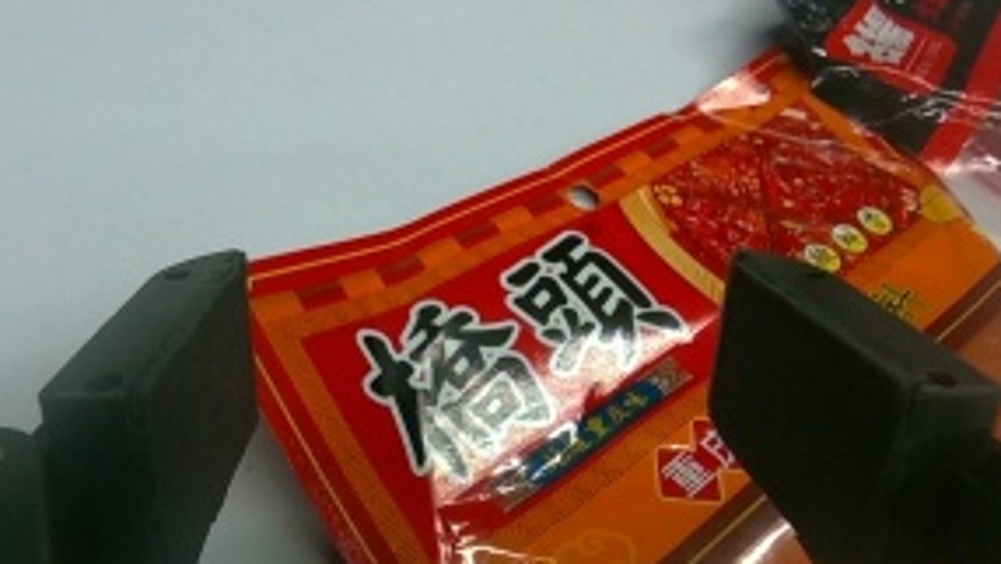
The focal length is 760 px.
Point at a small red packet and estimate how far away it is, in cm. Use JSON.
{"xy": [484, 341], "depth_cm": 14.4}
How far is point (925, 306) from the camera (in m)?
0.164
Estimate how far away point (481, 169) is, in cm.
17.7
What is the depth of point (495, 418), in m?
0.136
